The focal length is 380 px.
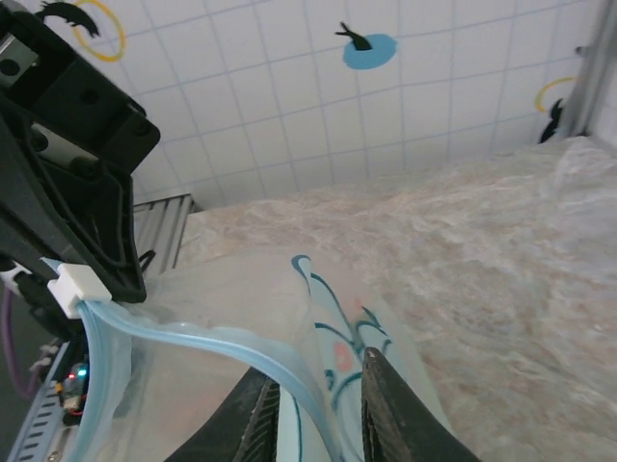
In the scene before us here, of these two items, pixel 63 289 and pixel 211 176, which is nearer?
pixel 63 289

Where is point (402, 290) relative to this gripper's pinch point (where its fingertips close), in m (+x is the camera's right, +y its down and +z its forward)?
(0.110, 0.038, 0.372)

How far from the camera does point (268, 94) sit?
0.608m

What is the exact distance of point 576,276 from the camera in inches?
17.25

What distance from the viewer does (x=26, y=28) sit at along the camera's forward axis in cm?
13.1

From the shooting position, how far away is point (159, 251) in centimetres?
60.4

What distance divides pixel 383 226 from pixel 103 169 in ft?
1.476

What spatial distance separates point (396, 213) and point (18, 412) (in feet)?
1.789

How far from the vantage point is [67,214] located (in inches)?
4.60

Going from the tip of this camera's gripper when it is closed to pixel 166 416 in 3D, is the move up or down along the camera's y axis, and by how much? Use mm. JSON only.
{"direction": "down", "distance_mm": 157}

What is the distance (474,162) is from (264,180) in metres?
0.374

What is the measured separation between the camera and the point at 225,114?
62.0 cm

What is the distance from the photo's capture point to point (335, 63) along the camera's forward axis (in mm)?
586

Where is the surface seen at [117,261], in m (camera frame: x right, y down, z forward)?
(-0.066, 0.010, 0.126)

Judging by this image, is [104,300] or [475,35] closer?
[104,300]

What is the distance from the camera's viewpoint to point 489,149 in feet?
2.364

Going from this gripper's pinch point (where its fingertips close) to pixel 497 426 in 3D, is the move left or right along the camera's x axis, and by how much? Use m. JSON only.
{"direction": "right", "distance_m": 0.165}

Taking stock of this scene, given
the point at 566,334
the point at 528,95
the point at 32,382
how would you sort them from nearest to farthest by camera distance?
the point at 566,334 < the point at 32,382 < the point at 528,95

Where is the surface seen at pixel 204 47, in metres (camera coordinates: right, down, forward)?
(-0.158, -0.271, 0.552)

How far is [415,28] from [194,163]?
1.394 ft

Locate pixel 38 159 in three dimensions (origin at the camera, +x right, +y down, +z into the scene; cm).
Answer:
(-8.8, -2.3, 11.9)

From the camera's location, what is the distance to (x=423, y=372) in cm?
37.4

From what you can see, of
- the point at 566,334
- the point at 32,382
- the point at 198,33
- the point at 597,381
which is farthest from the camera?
the point at 198,33

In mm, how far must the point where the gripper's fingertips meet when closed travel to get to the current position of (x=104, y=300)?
61

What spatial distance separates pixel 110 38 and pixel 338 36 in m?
0.328

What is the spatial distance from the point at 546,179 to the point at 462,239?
0.191m
